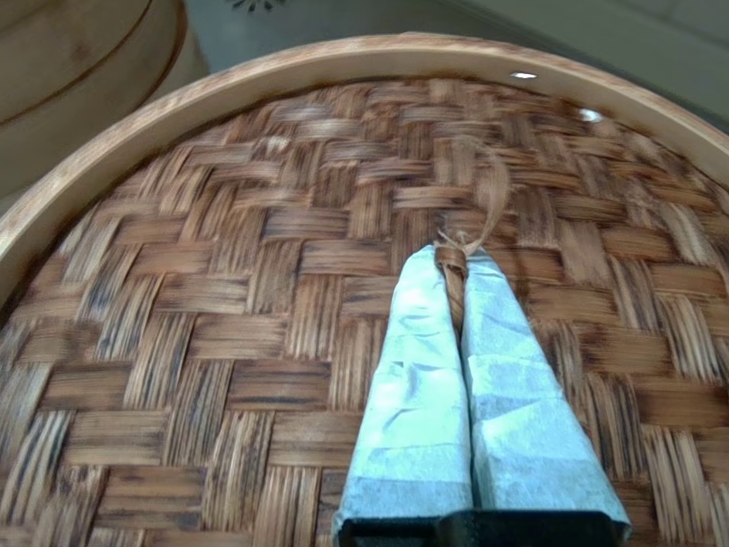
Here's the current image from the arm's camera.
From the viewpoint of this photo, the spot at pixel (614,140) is 18.7 cm away.
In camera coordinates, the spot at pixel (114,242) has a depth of 17.2 cm.
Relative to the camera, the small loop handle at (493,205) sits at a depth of 16.3 cm.
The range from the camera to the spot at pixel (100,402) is 13.9 cm.
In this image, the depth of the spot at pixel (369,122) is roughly 19.5 cm.
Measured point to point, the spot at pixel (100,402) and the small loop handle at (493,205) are 12.9 cm apart.
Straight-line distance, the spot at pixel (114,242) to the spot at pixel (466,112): 13.7 cm.
